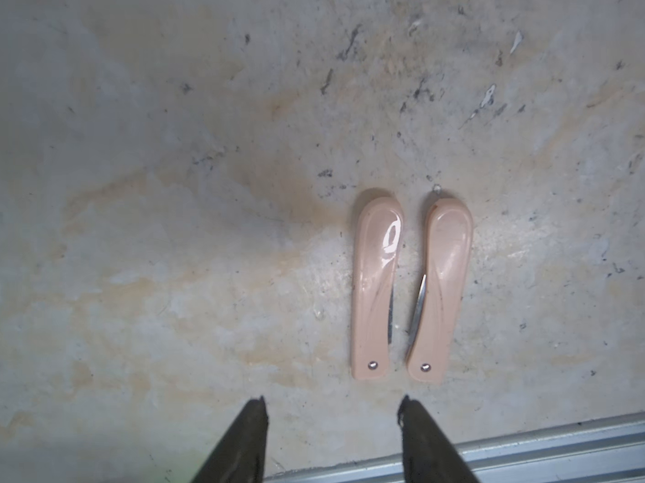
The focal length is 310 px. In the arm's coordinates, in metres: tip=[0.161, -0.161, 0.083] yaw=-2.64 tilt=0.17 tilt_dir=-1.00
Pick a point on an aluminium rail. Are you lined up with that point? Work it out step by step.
Aluminium rail: pixel (587, 438)
Where the gripper would land: (324, 287)
Gap right in the image ≈ 0.165 m
Gap up in the image ≈ -0.098 m
Image right, in the arm's axes = (cos(yaw), sin(yaw)) = (cos(-2.64), sin(-2.64)) = (-0.877, -0.481)
Image up, in the arm's axes = (-sin(yaw), cos(yaw)) = (0.481, -0.877)
Move = gap right × image right + gap up × image up = 0.165 × (-0.877, -0.481) + (-0.098) × (0.481, -0.877) = (-0.192, 0.007) m
Target = tip + move = (0.161, -0.161) + (-0.192, 0.007) = (-0.031, -0.154) m
Distance to move = √((-0.192)² + 0.007²) = 0.192 m
Lined up (within 0.02 m)? 0.192 ≥ 0.02, so no
